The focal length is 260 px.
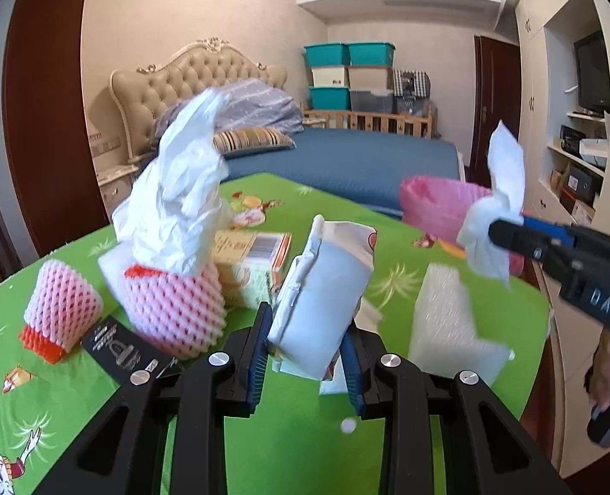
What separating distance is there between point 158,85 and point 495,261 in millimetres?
2223

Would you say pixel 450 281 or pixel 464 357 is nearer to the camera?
pixel 464 357

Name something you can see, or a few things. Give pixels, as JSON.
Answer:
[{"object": "foam nets", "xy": [60, 306]}]

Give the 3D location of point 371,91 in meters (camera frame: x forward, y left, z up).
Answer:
(2.763, -0.827, 1.934)

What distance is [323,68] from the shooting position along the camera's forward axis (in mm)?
2899

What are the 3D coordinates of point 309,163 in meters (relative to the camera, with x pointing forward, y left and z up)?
(1.134, -0.022, 0.376)

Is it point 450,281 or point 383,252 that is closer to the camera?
point 450,281

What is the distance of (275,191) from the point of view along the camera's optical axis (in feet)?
1.56

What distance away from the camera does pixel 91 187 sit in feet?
1.89

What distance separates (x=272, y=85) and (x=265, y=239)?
2944 mm

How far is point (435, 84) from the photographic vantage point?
9.682ft

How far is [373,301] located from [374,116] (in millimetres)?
3244

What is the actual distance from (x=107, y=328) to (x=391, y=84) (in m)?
3.43

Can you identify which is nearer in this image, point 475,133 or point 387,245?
point 387,245

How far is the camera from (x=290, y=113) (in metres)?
2.05

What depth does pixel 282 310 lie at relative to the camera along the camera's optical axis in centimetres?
9.2

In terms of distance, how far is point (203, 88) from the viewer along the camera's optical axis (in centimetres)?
182.8

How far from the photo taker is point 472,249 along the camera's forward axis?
0.15 m
